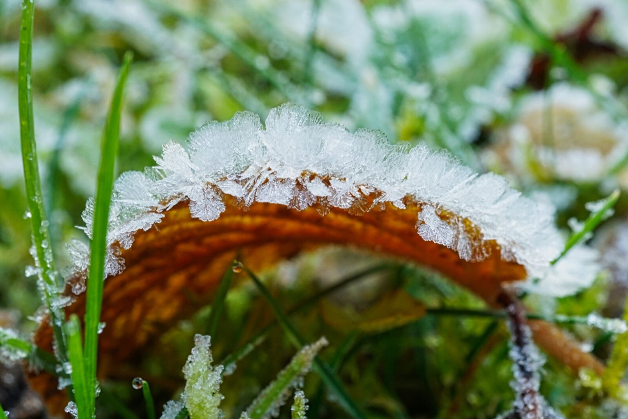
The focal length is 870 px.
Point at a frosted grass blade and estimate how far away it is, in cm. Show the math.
Location: (102, 228)
Endpoints: (90, 394), (127, 52)
Size in the image = sqrt((127 - 90)**2 + (394 - 52)**2) = 344 px
Real size ~ 3.4 cm
Depth = focal length * real size / size in the image = 870 * 3.4 / 344 = 8.6 cm
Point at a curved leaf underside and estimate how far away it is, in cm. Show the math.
Location: (264, 238)
Endpoints: (66, 291), (519, 265)
Size in the image = sqrt((519 - 66)**2 + (291 - 265)**2) = 454 px
Real size ~ 5.7 cm
Depth = focal length * real size / size in the image = 870 * 5.7 / 454 = 10.9 cm
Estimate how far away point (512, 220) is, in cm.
9.8
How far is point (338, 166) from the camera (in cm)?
8.7
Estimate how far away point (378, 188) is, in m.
0.088
